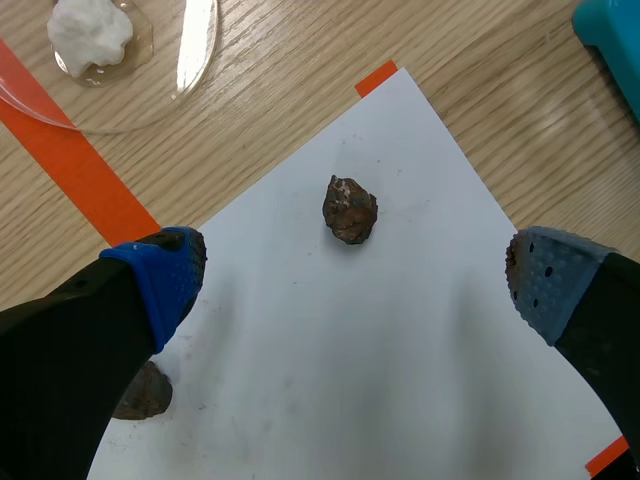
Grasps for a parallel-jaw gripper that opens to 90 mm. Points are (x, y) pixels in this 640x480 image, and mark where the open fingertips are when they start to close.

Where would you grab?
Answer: [[343, 270], [347, 148]]

